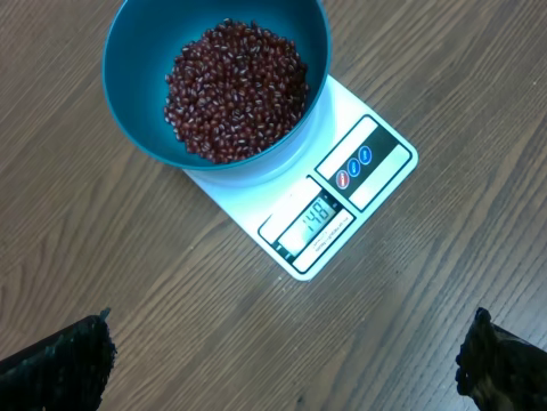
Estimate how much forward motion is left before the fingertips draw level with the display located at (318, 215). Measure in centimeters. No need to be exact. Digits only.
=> 21
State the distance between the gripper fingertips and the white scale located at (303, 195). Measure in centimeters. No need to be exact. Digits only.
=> 23
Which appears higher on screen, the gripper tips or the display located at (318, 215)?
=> The display located at (318, 215).
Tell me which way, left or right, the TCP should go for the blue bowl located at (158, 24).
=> left
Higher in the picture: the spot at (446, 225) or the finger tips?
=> The spot at (446, 225).
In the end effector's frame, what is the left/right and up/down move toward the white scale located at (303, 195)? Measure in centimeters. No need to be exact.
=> 1 right, 6 down
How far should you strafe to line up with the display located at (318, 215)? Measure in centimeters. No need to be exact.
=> 2 right
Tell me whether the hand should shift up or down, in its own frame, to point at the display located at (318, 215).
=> down
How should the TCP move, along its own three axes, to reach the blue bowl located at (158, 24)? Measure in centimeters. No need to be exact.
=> 11 left, 7 up, 27 forward
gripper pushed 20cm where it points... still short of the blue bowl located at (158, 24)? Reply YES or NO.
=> YES.
